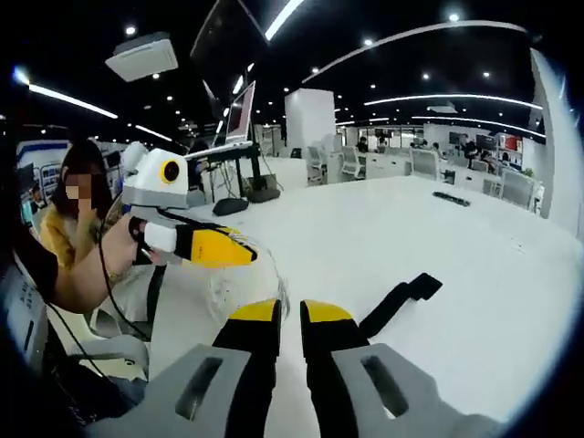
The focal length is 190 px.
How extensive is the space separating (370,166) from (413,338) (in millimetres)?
3115

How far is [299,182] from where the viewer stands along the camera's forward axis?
7.292ft

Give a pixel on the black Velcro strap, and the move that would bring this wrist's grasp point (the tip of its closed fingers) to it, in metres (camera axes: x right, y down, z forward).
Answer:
[401, 301], offset (0.090, 0.020, 0.014)

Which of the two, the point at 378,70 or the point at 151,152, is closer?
the point at 151,152

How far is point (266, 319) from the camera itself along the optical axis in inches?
3.31

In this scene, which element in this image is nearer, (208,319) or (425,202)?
(208,319)

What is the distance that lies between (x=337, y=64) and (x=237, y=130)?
3.904m

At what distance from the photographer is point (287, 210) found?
1.590ft

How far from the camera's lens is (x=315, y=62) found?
302.6cm

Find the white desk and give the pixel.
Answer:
[474, 274]

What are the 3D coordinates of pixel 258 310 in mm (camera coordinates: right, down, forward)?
(-17, 49, 94)

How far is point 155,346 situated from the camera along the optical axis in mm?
121

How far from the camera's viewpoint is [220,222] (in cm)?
43.5

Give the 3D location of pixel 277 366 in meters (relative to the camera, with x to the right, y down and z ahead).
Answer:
(-0.010, 0.118, 0.120)

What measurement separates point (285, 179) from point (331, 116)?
361.9 centimetres

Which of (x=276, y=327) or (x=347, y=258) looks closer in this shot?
(x=276, y=327)

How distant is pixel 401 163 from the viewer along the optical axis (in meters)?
2.298

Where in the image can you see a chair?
(100, 351)

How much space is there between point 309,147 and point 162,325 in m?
4.748

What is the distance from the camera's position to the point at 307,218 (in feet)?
1.387

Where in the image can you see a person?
(78, 237)
